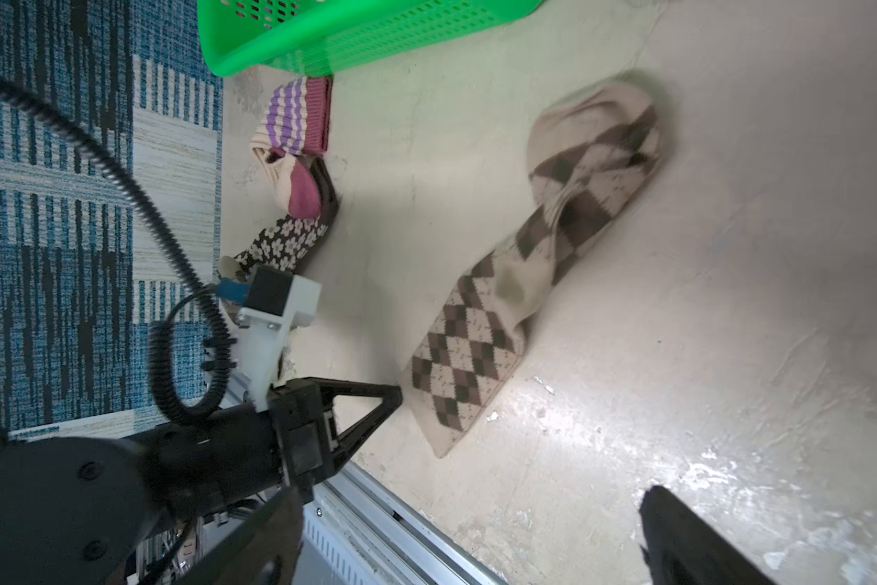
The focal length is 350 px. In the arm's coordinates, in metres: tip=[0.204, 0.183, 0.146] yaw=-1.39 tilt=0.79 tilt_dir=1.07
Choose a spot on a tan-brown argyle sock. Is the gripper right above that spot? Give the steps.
Tan-brown argyle sock: pixel (598, 142)
Where the gripper would land: (622, 407)
Error right in the image ~ -0.010 m
Error up in the image ~ 0.139 m
Image right, in the arm's axes = (cos(yaw), sin(yaw)) = (cos(-1.39), sin(-1.39)) = (0.180, -0.984)
Image up, in the arm's axes = (-sin(yaw), cos(yaw)) = (0.984, 0.180)
Move = error right * image right + error up * image up = -0.010 * (0.180, -0.984) + 0.139 * (0.984, 0.180) = (0.135, 0.035) m
Target = tip + move = (0.204, 0.183) + (0.135, 0.035) = (0.339, 0.218) m
Length of the move = sqrt(0.135**2 + 0.035**2) = 0.139 m
Lined up (within 0.02 m)? 0.139 >= 0.02, so no
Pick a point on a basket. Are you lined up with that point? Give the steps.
Basket: pixel (311, 37)
Where the gripper would land: (622, 407)
Error right in the image ~ -0.164 m
Error up in the image ~ 0.213 m
Image right, in the arm's axes = (cos(yaw), sin(yaw)) = (cos(-1.39), sin(-1.39)) = (0.180, -0.984)
Image up, in the arm's axes = (-sin(yaw), cos(yaw)) = (0.984, 0.180)
Move = error right * image right + error up * image up = -0.164 * (0.180, -0.984) + 0.213 * (0.984, 0.180) = (0.180, 0.200) m
Target = tip + move = (0.204, 0.183) + (0.180, 0.200) = (0.384, 0.383) m
Length of the move = sqrt(0.180**2 + 0.200**2) = 0.269 m
Lined up (within 0.02 m)? 0.269 >= 0.02, so no
